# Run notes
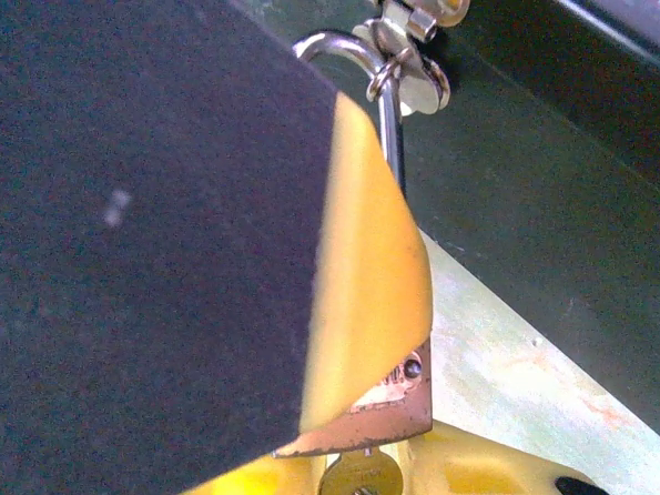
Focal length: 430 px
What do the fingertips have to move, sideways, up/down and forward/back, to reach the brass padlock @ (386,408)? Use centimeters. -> 0.4 centimetres to the right / 2.0 centimetres up / 1.4 centimetres back
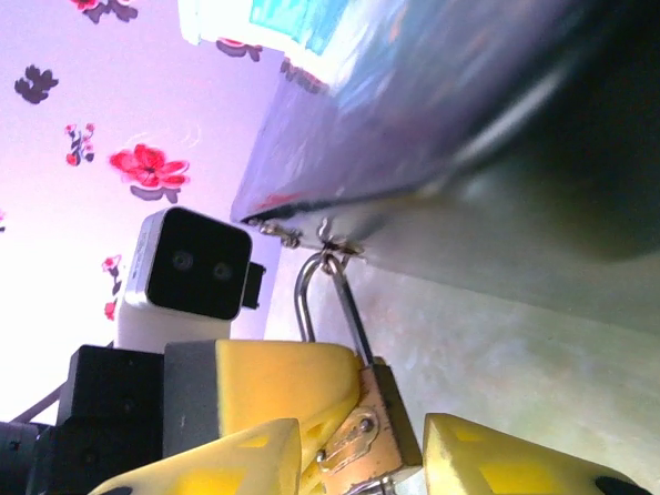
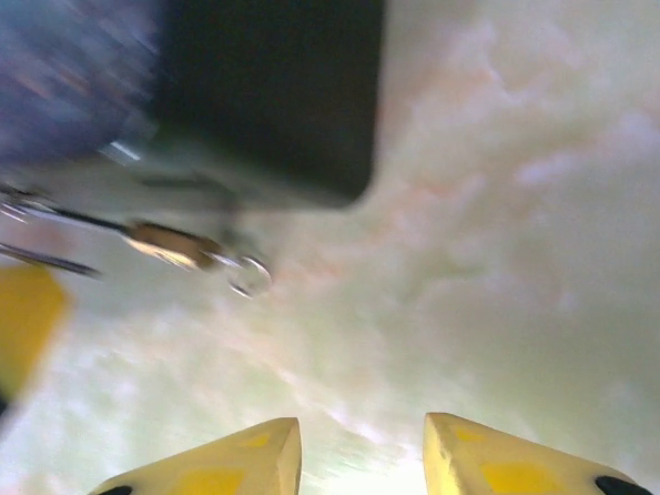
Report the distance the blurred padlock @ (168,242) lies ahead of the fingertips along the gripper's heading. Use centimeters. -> 8.3 centimetres
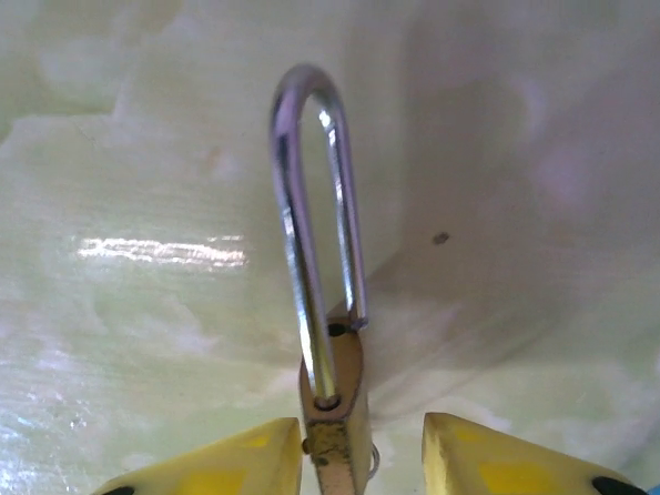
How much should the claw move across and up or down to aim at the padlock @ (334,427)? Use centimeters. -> 0.5 centimetres to the left / 1.1 centimetres up
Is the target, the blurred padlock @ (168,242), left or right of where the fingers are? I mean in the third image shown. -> left
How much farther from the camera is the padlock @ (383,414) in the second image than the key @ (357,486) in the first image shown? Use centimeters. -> 2.4 centimetres
